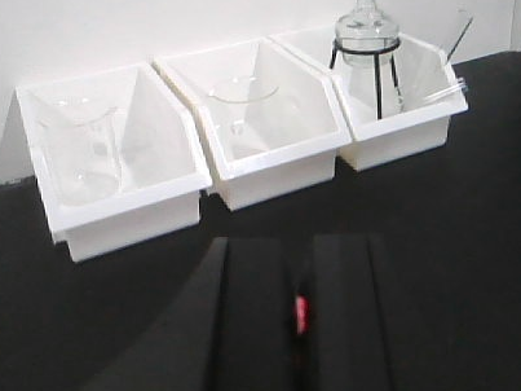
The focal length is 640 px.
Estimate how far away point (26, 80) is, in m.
0.735
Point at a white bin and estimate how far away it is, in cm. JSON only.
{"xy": [163, 170], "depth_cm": 69.1}
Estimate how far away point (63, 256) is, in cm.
62.0
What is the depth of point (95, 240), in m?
0.608
